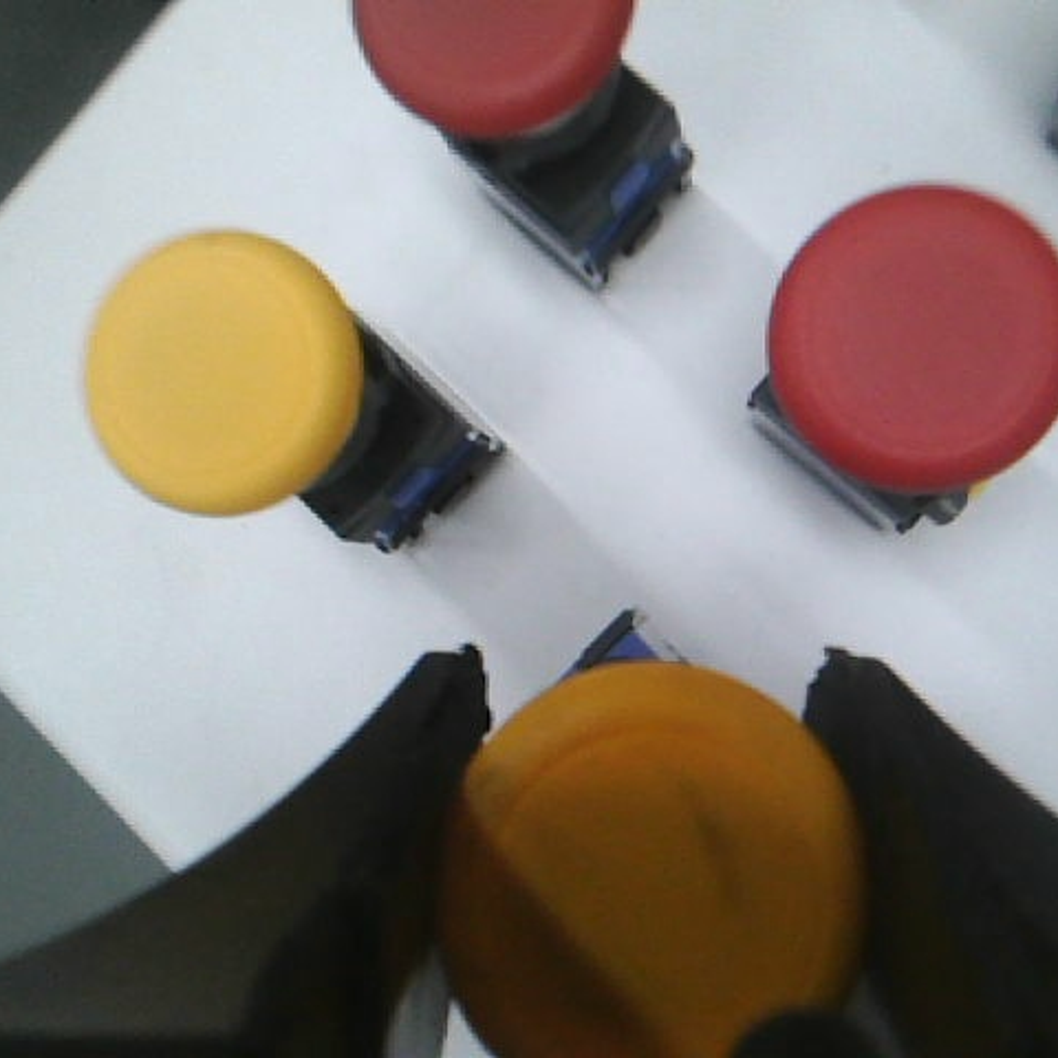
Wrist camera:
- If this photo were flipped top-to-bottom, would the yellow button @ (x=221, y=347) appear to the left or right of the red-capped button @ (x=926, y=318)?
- Left
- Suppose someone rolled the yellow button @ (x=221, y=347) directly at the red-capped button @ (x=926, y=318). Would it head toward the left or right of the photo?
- Right
